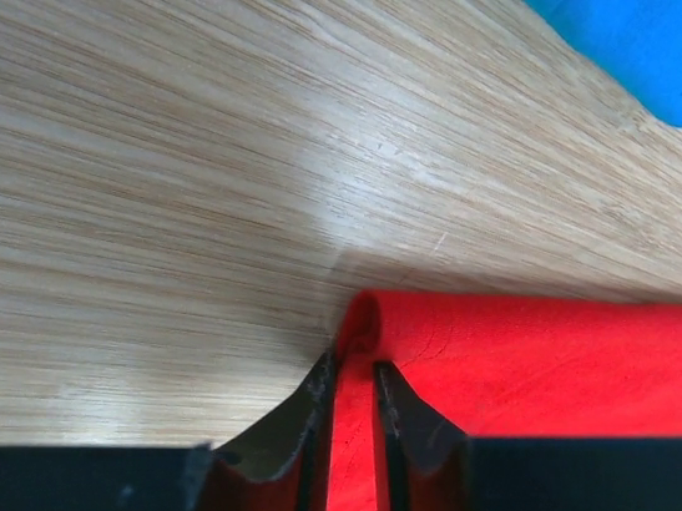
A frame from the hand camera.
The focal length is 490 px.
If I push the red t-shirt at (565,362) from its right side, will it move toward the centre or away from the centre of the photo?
Toward the centre.
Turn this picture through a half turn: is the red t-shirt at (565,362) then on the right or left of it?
Left.
